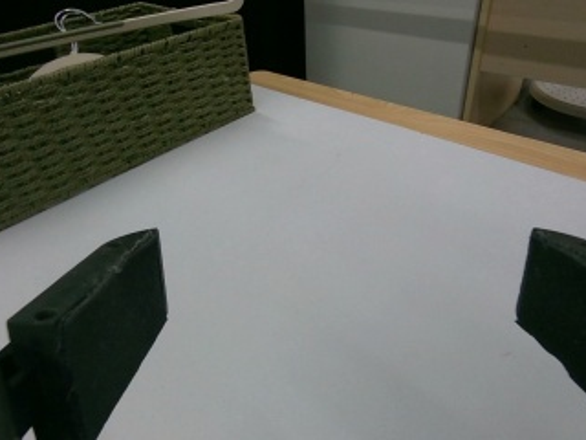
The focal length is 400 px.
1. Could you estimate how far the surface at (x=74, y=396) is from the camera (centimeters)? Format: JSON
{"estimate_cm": 6.3}
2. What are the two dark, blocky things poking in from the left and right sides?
The fingers of a gripper.
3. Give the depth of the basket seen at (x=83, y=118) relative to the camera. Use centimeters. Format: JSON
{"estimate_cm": 40.0}
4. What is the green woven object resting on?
It is resting on a white tabletop with a light wooden edge.
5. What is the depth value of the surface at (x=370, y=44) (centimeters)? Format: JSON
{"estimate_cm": 153.3}
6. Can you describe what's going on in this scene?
A mostly empty white tabletop with a wooden edge fills the view, with a green wicker basket holding a few pale items at the upper left. Two dark gripper fingers reach in from the left and right sides. Behind the table there is a dark area, a pale grey panel and some wooden furniture.
